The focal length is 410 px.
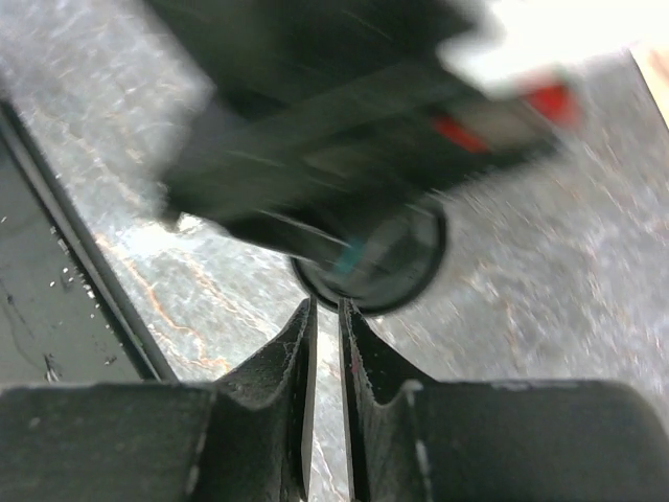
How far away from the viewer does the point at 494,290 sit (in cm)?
30.9

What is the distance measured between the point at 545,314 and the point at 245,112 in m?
0.293

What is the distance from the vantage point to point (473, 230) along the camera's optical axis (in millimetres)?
307

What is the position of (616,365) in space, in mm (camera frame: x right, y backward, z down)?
(214, -305, 86)

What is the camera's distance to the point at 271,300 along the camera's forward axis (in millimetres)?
321

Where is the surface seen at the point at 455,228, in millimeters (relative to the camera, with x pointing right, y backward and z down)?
(93, -308, -18)

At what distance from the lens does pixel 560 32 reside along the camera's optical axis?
6.2 cm

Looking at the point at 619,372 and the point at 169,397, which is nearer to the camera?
the point at 169,397

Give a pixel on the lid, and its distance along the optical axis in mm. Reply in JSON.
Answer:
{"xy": [402, 267], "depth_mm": 199}

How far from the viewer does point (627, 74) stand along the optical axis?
0.964 feet

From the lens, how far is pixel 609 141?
29.7 centimetres

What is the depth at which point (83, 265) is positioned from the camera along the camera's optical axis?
0.332 m

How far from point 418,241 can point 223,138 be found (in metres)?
0.124

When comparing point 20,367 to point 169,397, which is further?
point 20,367

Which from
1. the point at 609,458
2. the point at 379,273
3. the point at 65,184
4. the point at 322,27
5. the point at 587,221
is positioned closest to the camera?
the point at 609,458

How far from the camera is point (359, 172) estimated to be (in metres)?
0.089

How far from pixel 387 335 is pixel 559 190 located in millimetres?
168

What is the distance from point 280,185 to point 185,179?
22 millimetres
